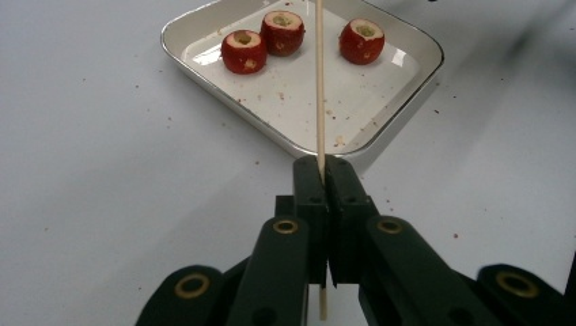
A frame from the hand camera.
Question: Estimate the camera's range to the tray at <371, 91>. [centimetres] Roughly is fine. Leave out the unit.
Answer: 20

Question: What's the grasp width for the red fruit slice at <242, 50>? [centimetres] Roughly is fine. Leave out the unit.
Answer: 3

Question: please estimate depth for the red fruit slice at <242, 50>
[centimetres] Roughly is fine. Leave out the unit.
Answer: 18

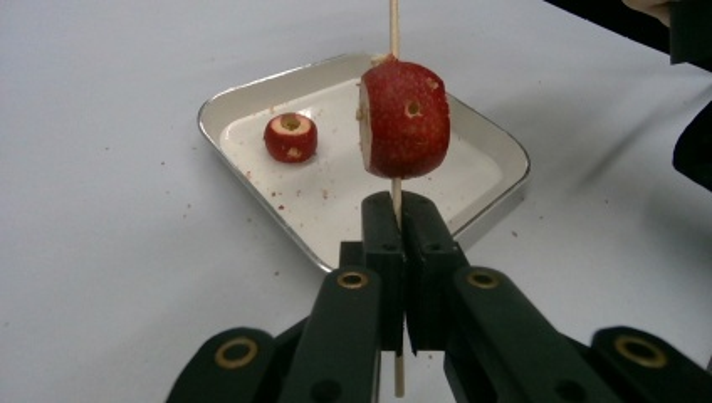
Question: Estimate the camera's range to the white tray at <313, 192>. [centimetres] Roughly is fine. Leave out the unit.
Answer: 19

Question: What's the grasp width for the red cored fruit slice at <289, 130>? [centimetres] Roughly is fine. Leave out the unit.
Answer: 3

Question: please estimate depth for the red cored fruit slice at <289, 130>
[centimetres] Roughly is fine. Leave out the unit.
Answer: 20

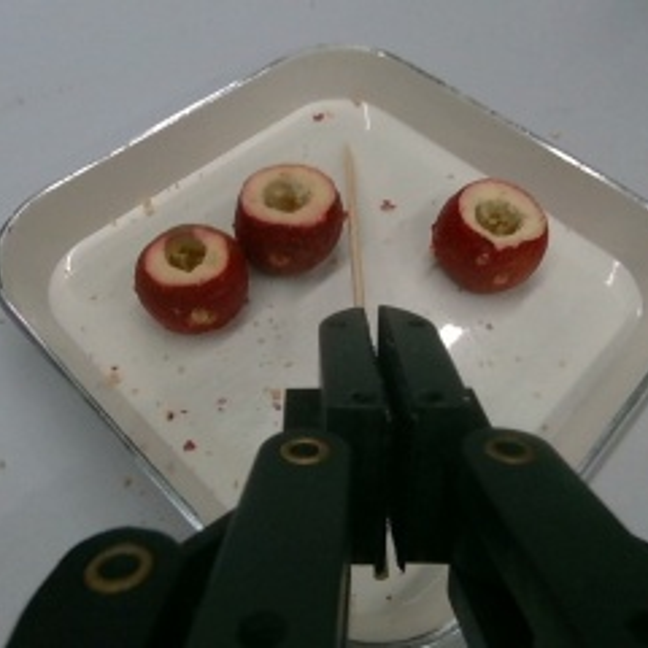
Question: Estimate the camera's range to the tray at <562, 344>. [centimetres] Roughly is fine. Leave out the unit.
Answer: 16

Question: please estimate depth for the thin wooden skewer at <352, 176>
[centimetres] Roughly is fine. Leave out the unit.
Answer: 19

